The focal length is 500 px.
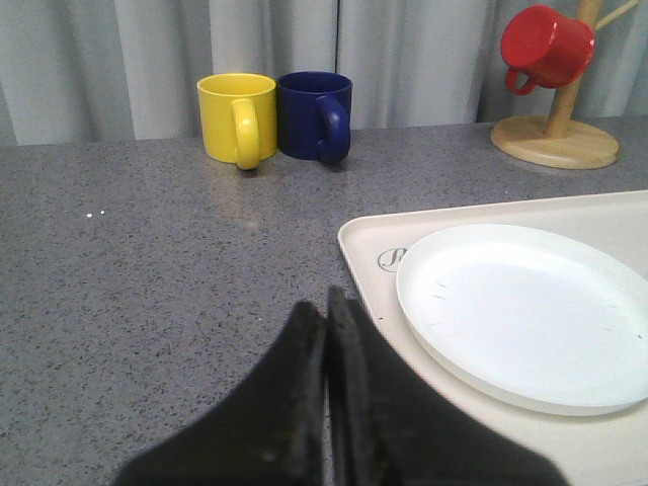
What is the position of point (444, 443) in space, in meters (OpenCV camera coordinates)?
(0.015, 0.028, 0.063)

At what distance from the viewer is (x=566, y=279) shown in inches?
15.41

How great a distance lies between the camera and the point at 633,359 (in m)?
0.322

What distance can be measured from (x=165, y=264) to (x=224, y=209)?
0.097 m

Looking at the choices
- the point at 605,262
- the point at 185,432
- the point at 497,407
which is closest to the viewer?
the point at 185,432

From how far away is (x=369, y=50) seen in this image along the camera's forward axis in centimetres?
62.1

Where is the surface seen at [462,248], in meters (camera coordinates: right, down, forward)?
(0.115, 0.024, 0.417)

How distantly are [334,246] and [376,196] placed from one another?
0.102 meters

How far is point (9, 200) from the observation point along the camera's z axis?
1.601ft

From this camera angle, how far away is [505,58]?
53.7 cm

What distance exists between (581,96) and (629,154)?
0.144 m

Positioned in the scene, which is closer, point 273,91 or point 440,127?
point 273,91

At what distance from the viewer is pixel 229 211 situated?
48.1cm

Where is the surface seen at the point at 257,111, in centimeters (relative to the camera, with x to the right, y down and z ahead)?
(-7.4, -11.9, 54.5)

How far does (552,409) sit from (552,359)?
1.82 inches

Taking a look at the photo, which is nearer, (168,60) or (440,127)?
(168,60)

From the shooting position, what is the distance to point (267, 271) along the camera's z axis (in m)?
0.399

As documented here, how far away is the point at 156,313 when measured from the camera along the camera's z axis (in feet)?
1.165

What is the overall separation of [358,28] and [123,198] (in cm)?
33.5

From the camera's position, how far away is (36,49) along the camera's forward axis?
21.86 inches

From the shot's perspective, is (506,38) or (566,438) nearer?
(566,438)

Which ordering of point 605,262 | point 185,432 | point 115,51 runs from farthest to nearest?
point 115,51 > point 605,262 > point 185,432

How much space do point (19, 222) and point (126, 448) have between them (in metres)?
0.282
